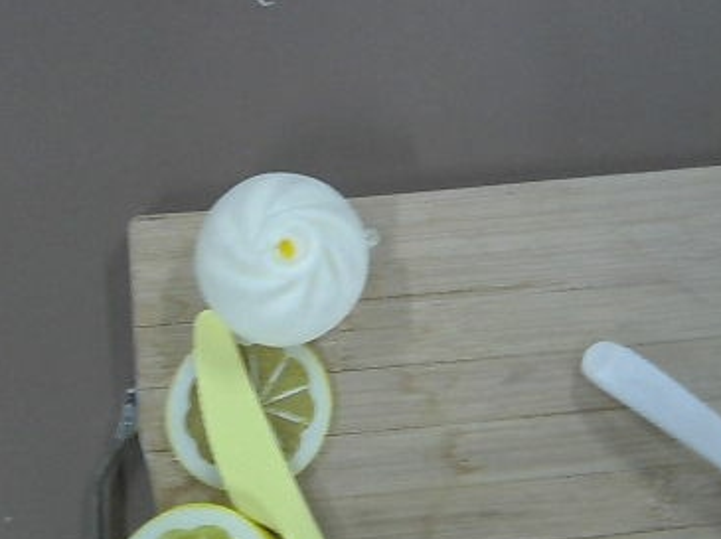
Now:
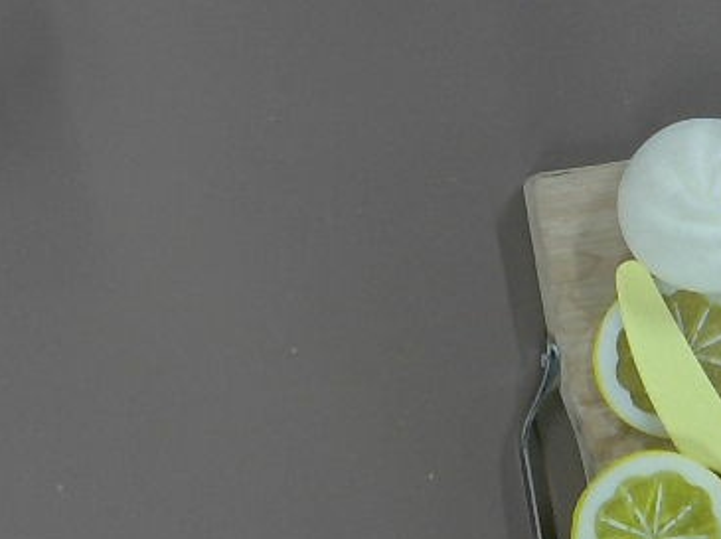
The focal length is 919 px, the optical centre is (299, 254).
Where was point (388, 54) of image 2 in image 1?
[7, 83]
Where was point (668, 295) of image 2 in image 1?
[245, 346]
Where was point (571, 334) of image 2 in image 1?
[149, 380]
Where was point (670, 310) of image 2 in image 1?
[244, 362]
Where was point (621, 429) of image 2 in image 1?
[186, 480]
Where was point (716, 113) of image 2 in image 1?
[328, 171]
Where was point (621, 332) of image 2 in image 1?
[194, 381]
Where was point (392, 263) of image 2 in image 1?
out of view
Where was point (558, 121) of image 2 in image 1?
[171, 165]
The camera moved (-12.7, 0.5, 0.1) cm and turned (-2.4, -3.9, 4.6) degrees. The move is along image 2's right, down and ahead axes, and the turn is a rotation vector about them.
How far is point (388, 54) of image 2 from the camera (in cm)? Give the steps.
Match in image 1: (7, 83)
Lens distortion: small
Without the rotation = (7, 83) rotated by (2.4, 3.9, -4.6) degrees = (58, 68)
Parallax in x = 58 − 388 = -330 px
Pixels from centre = 58 − 299 = -241 px
Depth = (focal length × move right − pixels from centre × move ahead) / parallax = (919 × (-12.7) − (-241) × 0.1) / (-330) = (-11671.3 − (-24.1)) / (-330) = -11647.2 / (-330) = 35.3 cm
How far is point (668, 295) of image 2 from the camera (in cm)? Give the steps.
Match in image 1: (245, 346)
Lens distortion: small
Without the rotation = (245, 346) rotated by (2.4, 3.9, -4.6) degrees = (314, 309)
Parallax in x = 314 − 668 = -354 px
Pixels from centre = 314 − 299 = 15 px
Depth = (focal length × move right − pixels from centre × move ahead) / parallax = (919 × (-12.7) − 15 × 0.1) / (-354) = (-11671.3 − 1.5) / (-354) = -11672.8 / (-354) = 33.0 cm
